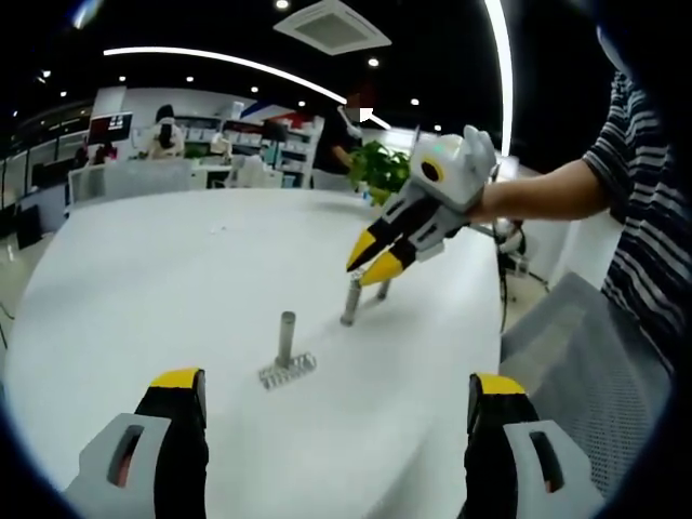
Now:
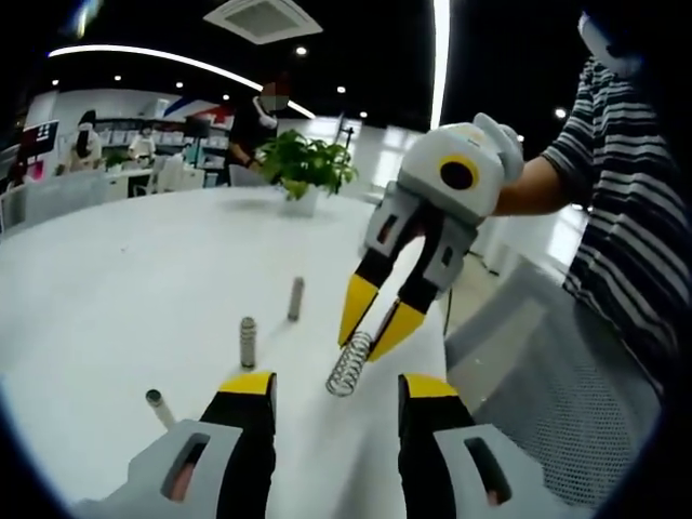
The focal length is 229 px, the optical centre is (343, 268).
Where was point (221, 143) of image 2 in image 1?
[298, 147]
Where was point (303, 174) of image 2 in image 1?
[386, 183]
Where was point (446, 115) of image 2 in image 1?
[516, 130]
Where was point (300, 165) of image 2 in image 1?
[384, 175]
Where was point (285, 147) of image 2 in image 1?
[370, 157]
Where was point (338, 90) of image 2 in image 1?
[412, 102]
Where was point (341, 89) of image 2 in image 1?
[414, 101]
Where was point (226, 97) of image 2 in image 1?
[302, 104]
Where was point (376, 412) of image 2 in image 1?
[441, 373]
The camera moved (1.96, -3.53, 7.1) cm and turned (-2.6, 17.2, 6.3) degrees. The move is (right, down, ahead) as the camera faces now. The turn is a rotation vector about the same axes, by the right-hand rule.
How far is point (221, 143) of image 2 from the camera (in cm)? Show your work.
Match in image 1: (298, 147)
Lens distortion: too large to triangulate
Estimated depth ≈ 409.3 cm
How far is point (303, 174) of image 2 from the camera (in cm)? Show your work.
Match in image 1: (386, 183)
Lens distortion: small
Without the rotation = (386, 183) rotated by (2.6, -17.2, -6.3) degrees = (307, 171)
Parallax in x = 307 - 303 = 4 px, too small to triangulate
Estimated depth ≈ 78.0 cm
